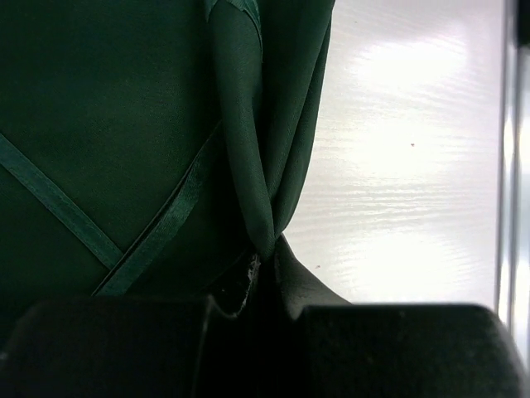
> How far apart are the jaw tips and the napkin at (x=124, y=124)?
77 millimetres
